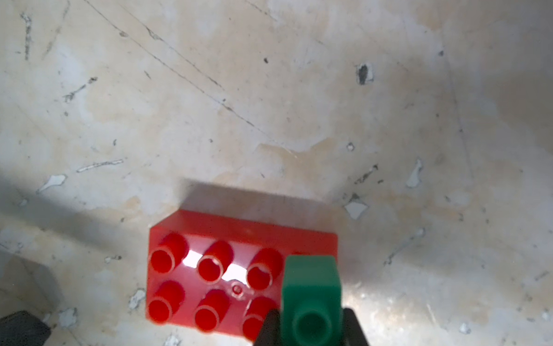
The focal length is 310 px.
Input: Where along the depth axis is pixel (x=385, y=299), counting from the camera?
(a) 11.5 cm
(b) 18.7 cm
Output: (a)
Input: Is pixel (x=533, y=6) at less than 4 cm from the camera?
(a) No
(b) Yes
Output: (a)
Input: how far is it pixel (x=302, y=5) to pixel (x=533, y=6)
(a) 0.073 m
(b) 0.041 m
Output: (a)
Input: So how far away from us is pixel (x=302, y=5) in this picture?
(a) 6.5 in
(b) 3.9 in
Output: (b)
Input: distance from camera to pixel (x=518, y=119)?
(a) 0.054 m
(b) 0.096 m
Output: (b)
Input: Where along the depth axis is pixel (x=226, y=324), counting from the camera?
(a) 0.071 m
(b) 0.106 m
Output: (b)
